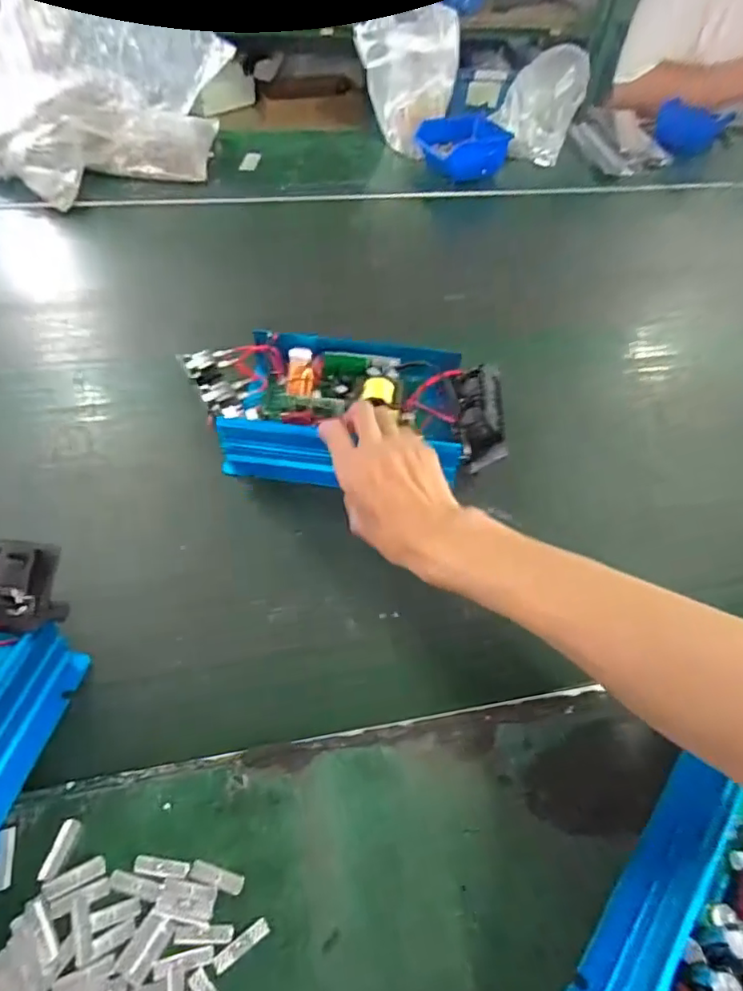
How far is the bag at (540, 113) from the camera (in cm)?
98.3
